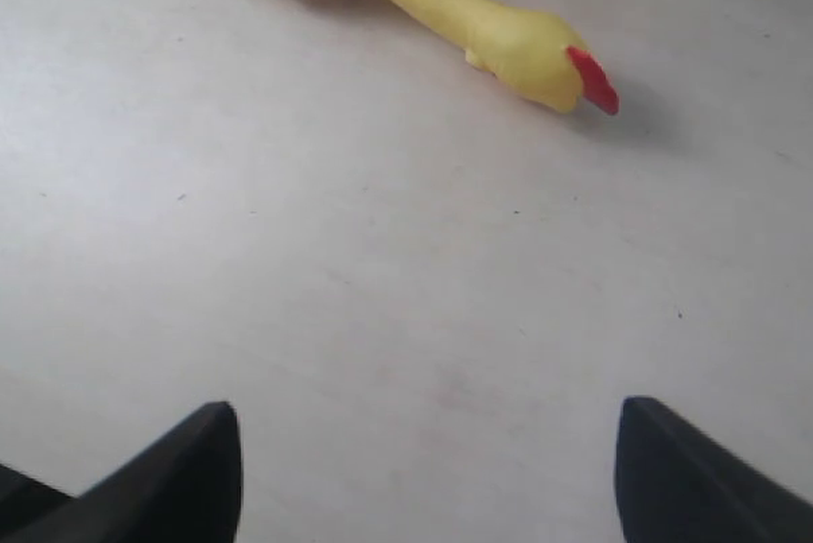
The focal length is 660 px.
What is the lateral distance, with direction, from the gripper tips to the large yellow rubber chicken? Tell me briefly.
Best guess: 4.8 centimetres to the right.
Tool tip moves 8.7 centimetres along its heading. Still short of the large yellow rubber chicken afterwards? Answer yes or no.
yes
